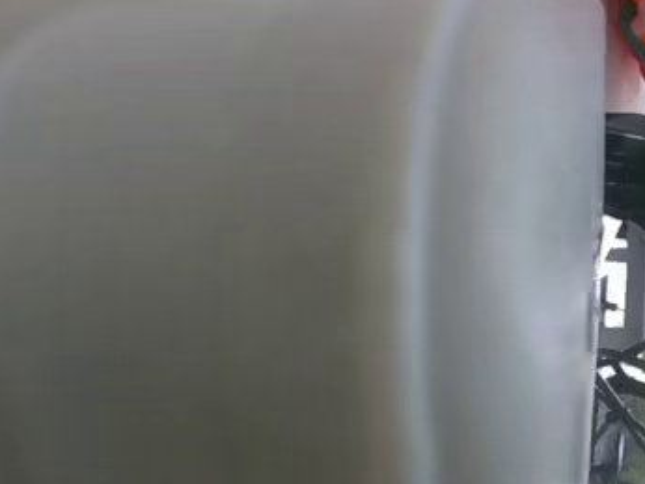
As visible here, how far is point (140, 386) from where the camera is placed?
65mm

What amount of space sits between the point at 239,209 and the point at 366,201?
0.44 inches

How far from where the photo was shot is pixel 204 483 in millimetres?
64

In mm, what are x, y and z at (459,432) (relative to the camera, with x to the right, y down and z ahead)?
(13, 18, 67)

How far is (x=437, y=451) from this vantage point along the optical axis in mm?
64

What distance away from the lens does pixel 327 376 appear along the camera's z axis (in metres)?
0.062

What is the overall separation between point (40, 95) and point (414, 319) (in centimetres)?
4.6

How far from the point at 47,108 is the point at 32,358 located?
2.7 cm

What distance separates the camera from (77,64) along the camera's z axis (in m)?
0.084

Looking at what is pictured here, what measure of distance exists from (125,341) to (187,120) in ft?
0.074

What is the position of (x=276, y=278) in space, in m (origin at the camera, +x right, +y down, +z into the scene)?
(-0.004, 0.003, 0.064)

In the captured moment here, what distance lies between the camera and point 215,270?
0.212 ft

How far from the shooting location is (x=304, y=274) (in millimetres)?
64

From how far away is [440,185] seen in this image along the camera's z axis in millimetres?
71

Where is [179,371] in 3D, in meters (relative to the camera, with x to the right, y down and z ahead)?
(-0.012, 0.011, 0.065)

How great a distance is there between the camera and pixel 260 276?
0.064m
